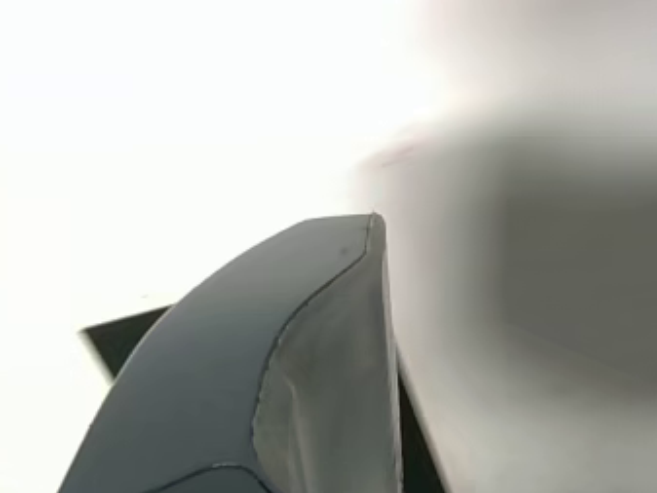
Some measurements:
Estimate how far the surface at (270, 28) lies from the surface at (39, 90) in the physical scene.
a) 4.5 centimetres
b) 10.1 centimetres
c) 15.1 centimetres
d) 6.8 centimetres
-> d
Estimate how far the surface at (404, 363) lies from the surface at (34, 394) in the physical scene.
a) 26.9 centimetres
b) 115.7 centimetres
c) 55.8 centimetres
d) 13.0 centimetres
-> d
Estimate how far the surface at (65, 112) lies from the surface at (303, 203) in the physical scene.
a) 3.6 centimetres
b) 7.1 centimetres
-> b
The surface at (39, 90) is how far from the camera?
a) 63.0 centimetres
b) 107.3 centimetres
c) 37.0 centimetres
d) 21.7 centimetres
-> d
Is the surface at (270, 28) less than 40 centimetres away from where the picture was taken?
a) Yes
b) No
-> a
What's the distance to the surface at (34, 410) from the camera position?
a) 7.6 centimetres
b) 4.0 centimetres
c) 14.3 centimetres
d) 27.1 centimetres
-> d
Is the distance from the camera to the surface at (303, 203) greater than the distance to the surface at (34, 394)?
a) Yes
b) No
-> b
